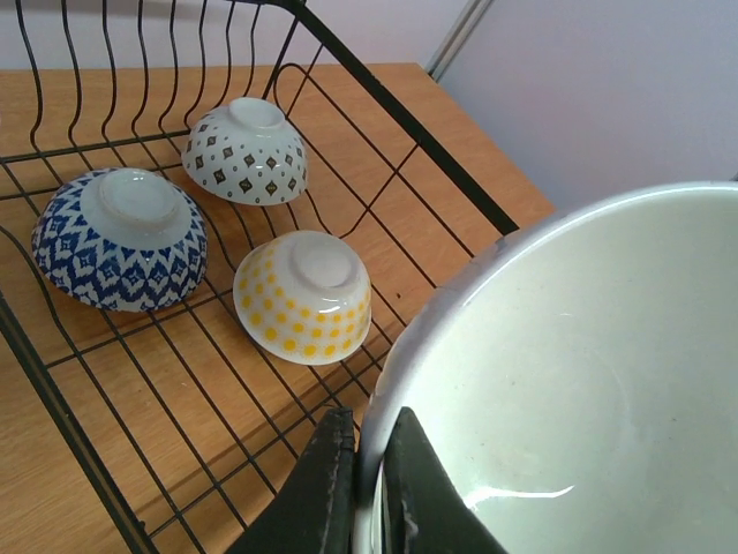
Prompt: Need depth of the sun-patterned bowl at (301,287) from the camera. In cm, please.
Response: Approx. 32.8 centimeters

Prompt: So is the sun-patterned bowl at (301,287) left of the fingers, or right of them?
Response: Left

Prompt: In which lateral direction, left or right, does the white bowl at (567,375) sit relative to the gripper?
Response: Right

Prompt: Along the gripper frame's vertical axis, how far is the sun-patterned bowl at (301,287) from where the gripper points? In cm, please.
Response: 8.1 centimeters down

